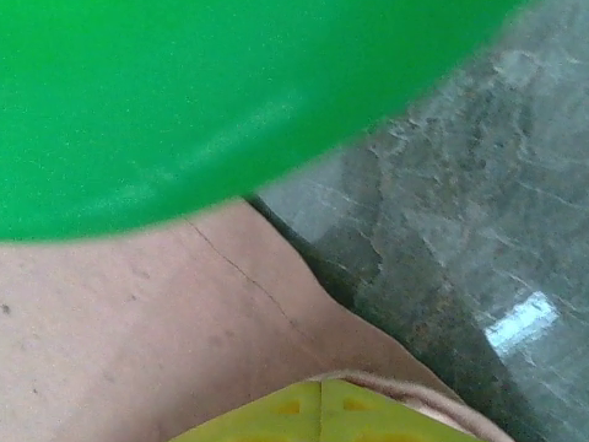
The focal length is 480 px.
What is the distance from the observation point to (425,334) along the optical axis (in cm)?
15.0

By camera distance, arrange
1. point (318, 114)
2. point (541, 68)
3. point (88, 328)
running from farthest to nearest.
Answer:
point (88, 328) → point (318, 114) → point (541, 68)

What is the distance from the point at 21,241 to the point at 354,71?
0.444 ft

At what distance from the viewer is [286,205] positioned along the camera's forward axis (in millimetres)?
145

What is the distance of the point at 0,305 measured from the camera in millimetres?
198

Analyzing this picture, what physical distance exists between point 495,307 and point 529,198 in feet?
0.12

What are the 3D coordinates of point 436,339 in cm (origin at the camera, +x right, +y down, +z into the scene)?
(4.5, 3.8, 15.0)

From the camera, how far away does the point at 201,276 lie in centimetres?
16.4

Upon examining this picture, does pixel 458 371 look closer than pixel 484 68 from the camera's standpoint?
No

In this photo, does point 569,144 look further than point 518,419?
No

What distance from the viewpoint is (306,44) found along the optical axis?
12.6cm

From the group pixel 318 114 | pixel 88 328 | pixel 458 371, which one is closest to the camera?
pixel 318 114

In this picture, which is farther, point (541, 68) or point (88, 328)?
point (88, 328)

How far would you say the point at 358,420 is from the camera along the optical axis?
74 millimetres

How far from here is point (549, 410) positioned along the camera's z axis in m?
0.15

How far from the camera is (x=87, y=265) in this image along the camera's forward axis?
176 mm

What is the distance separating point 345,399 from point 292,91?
0.08m

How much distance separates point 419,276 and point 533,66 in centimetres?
6.5

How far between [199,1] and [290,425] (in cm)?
10.9

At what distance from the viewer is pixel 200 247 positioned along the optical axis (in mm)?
160

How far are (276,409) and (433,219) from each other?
7.7cm

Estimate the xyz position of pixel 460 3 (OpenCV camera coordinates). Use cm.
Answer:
(3.9, -5.2, 11.1)

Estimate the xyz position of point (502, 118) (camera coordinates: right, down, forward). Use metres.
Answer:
(0.053, -0.026, 0.119)
